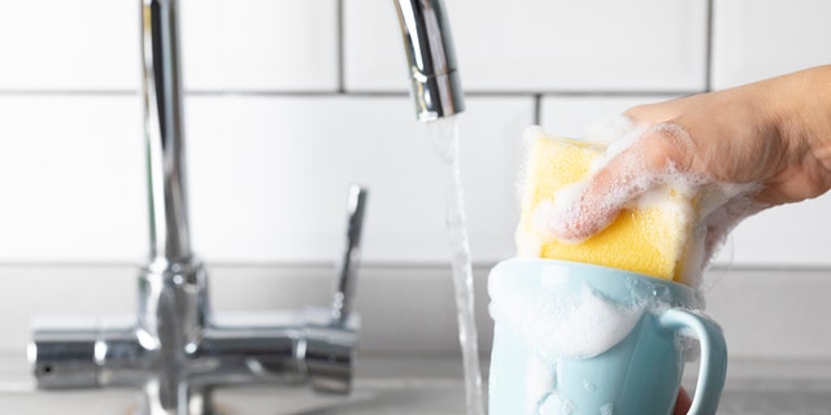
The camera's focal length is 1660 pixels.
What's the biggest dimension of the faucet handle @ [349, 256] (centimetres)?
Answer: Approximately 8.1 cm.
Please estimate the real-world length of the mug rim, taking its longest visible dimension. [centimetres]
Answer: Approximately 8.3 cm.
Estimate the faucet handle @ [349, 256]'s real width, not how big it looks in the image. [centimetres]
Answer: Approximately 1.0 cm.
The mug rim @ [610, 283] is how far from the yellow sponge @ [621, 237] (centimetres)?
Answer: Approximately 2.1 cm.
